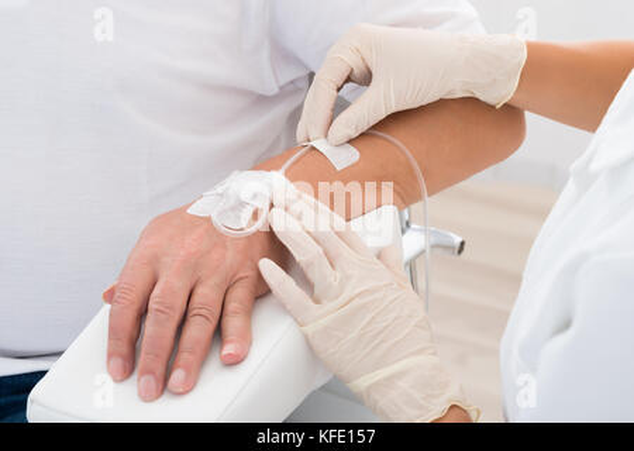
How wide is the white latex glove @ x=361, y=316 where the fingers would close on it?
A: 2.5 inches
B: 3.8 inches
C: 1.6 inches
B
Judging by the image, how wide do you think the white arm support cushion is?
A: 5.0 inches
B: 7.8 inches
A
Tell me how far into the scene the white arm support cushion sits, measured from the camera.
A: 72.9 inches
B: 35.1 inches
B
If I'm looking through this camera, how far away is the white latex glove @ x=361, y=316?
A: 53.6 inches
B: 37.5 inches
B
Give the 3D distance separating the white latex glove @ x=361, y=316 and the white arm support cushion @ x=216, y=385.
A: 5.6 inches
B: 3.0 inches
A
